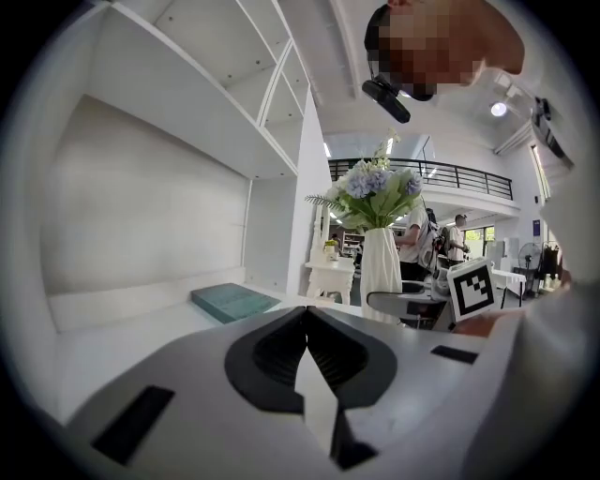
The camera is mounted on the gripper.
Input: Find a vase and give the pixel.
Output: (x=382, y=280)
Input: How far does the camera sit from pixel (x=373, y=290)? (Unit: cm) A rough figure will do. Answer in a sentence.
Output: In camera coordinates, pixel (x=373, y=290) has a depth of 20 centimetres.
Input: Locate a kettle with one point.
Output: This image doesn't seem to have a kettle in it.
